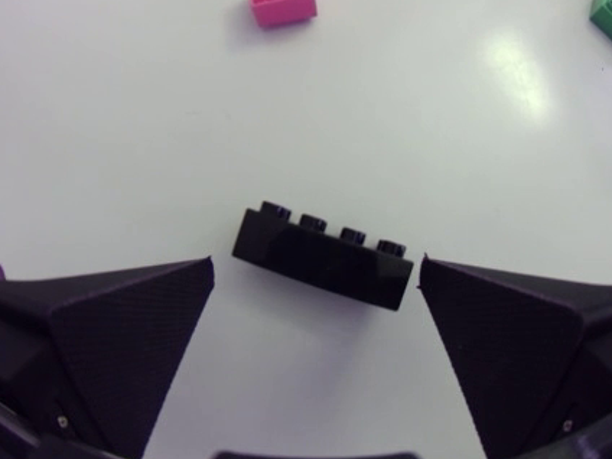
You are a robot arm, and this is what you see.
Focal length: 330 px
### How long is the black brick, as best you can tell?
0.063 meters

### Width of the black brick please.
0.019 meters

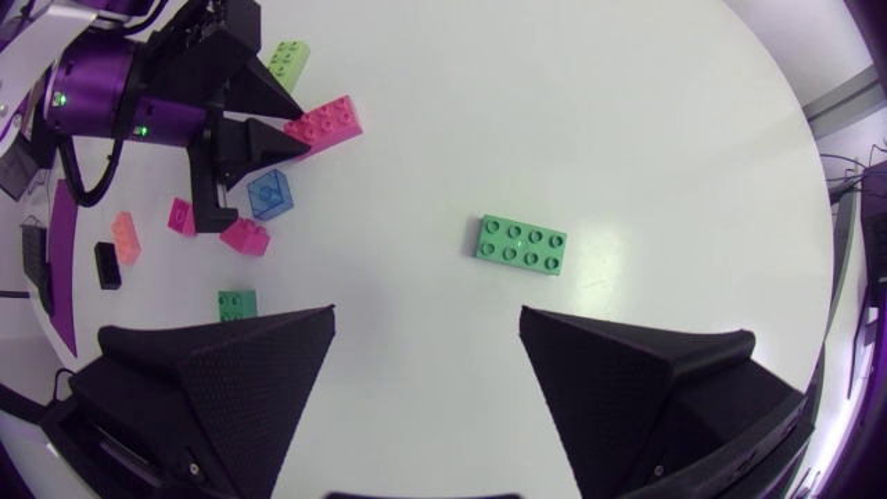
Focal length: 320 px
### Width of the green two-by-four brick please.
0.031 meters

